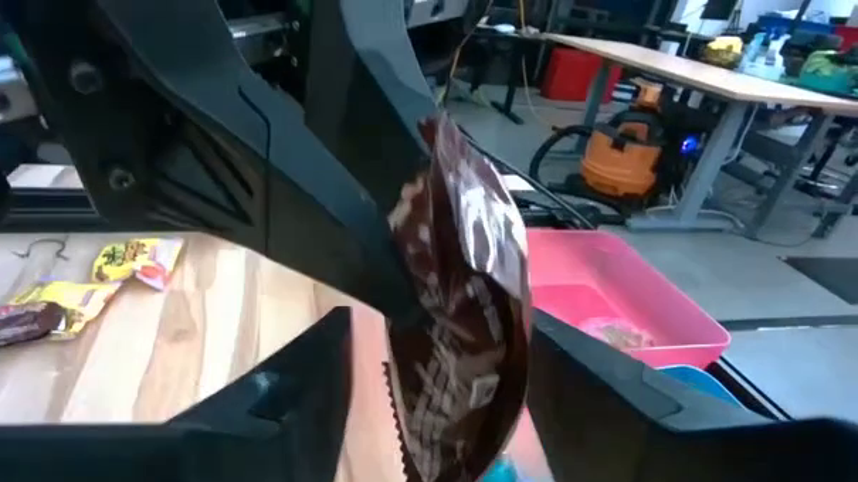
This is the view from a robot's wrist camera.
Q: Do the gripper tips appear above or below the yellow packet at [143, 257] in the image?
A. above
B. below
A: B
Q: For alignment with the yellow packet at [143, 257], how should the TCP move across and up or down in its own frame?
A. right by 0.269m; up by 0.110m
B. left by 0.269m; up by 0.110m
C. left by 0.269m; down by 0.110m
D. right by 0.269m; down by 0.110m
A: C
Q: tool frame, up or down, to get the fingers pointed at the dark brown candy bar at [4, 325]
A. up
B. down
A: B
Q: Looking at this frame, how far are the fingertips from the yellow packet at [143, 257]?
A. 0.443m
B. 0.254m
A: A
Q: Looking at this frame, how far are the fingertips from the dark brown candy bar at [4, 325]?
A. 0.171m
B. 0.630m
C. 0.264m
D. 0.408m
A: D
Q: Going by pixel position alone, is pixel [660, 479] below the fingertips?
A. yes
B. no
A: A
